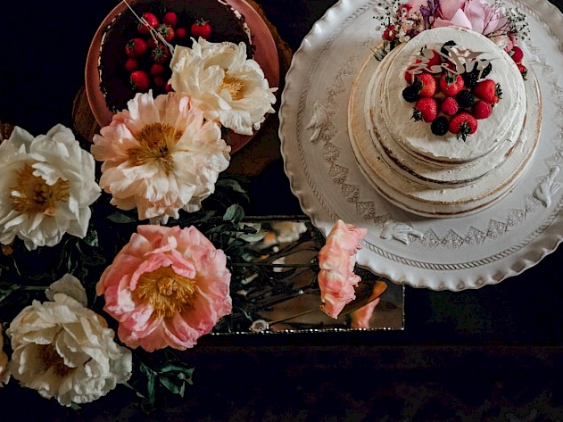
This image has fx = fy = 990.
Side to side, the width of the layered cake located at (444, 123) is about 8.2 inches.
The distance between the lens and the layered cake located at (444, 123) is 41.1 inches.
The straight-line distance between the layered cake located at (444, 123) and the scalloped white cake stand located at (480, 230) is 6.7 inches.
